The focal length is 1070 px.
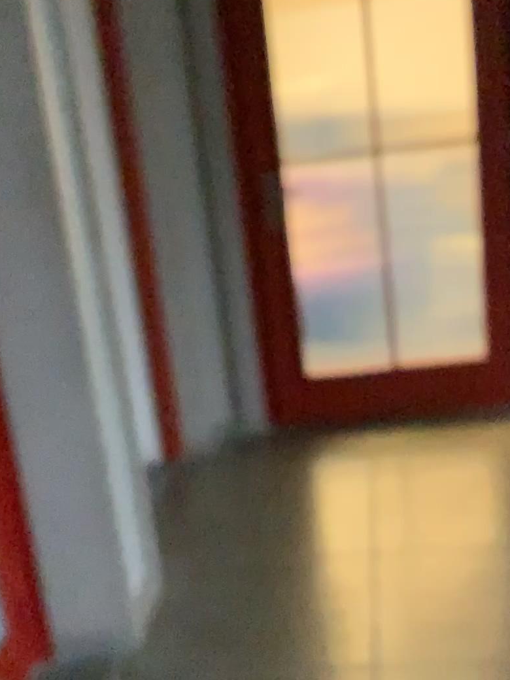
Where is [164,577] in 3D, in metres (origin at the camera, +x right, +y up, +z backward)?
(-0.28, -0.73, -3.26)

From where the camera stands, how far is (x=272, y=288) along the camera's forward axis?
4520mm

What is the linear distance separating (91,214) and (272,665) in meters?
1.25

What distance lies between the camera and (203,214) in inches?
175

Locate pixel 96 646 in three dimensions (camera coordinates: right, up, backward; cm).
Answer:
(-43, -83, -285)

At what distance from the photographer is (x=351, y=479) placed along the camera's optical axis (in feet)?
12.9

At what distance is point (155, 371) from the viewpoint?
431 centimetres

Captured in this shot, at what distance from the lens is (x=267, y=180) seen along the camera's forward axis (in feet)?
14.5

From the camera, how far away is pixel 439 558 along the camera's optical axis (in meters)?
3.20

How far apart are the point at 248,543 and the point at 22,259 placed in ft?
4.30

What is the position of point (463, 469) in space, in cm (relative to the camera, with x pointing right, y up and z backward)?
(76, -47, -390)

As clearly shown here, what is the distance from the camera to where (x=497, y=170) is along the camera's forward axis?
14.1ft

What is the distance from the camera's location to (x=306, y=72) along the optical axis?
4.33m

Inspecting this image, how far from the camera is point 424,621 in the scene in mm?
2832
